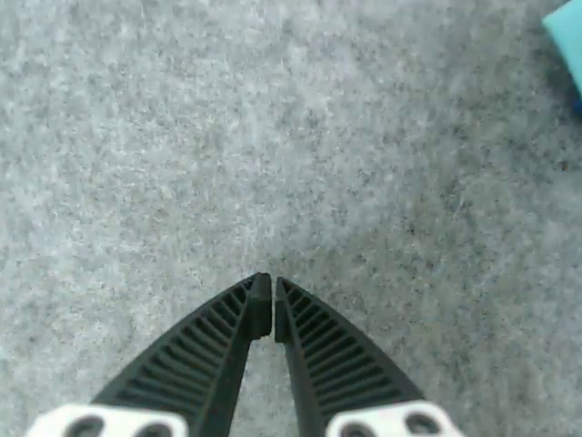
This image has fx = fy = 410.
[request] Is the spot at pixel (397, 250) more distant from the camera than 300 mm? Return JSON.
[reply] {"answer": false}
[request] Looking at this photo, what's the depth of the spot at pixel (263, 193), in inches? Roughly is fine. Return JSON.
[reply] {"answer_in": 6}
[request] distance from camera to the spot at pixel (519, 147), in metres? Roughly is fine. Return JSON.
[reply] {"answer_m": 0.14}
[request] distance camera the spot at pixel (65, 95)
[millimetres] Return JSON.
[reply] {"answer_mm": 145}
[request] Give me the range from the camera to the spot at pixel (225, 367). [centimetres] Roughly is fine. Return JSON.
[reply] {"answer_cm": 9}
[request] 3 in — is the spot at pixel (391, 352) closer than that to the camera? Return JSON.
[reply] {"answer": false}
